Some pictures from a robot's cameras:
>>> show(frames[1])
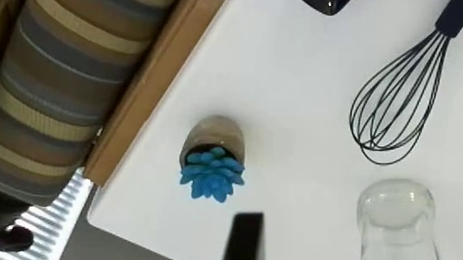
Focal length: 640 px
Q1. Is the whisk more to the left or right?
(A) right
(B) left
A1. (A) right

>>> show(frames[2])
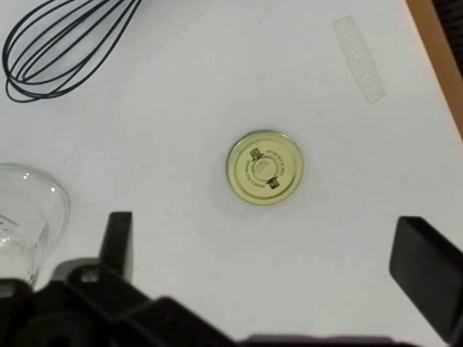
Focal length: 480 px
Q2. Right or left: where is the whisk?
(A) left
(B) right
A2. (A) left

